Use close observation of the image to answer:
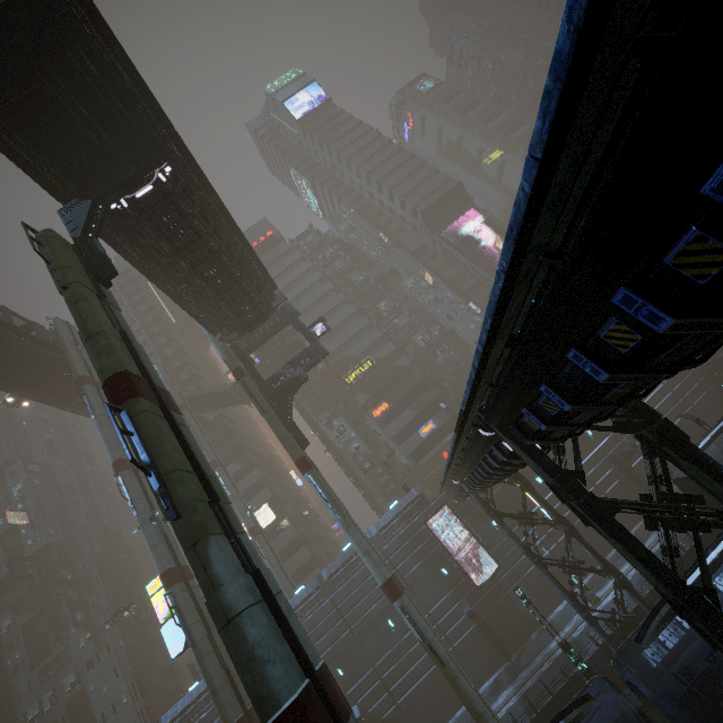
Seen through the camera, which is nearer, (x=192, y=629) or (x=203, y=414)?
(x=192, y=629)

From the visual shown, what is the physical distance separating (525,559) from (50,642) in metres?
62.9

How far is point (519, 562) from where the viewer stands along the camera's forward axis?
30.5 meters

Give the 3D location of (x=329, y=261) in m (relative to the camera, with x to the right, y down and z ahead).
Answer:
(-5.43, -16.85, 60.94)

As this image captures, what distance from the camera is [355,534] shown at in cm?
2191

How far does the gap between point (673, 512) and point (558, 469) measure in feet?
7.61

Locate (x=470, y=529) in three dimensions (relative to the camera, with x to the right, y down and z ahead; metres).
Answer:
(9.73, 14.97, 32.25)

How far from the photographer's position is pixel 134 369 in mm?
11047

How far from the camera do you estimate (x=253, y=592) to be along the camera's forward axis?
314 inches

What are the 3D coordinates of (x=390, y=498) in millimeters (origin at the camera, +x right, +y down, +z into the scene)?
(3671, 17489, 46062)

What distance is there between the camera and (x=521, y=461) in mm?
10453

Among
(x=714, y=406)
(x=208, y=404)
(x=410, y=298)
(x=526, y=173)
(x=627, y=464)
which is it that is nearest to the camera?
(x=526, y=173)

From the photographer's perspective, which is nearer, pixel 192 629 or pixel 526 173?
pixel 526 173

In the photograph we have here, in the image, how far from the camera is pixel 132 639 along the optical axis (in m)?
51.1

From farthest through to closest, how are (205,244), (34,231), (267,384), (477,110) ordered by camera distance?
(477,110), (267,384), (205,244), (34,231)

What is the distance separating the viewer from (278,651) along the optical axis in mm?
7258

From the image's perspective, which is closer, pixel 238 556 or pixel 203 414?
pixel 238 556

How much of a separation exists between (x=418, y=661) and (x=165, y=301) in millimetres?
69373

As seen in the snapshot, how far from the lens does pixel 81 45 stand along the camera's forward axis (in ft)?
40.8

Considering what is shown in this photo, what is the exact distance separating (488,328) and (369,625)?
34603mm

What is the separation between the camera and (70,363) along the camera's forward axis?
31.0m

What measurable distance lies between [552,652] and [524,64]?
103255mm

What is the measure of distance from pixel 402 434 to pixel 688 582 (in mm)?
36441
